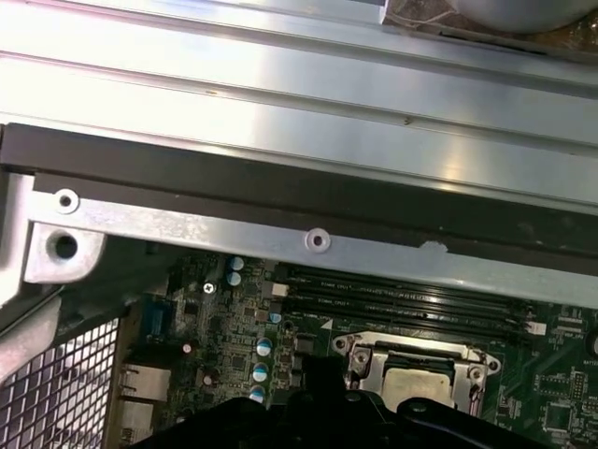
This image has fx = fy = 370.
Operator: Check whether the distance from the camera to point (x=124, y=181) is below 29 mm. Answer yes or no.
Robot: no
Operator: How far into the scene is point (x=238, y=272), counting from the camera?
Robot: 22.0 cm
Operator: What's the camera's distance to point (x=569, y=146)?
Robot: 25.0 cm
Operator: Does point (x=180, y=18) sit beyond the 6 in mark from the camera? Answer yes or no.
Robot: yes
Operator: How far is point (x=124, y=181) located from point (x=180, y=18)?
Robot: 22.1 cm
